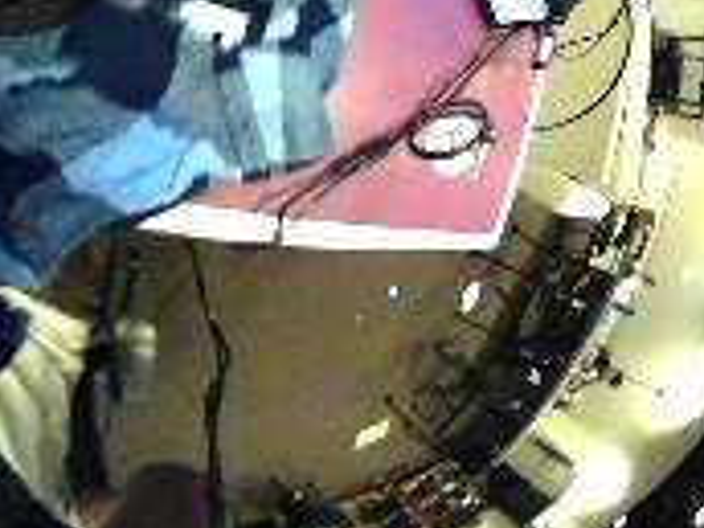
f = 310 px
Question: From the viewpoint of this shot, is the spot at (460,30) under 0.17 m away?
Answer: nope

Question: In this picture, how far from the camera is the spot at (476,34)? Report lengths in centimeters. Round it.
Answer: 30 cm

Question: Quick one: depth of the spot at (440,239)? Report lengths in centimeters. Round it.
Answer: 42 cm

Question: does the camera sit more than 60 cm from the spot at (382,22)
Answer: nope

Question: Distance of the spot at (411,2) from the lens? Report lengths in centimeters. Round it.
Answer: 24 cm

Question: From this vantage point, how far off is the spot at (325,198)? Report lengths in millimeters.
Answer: 298 mm

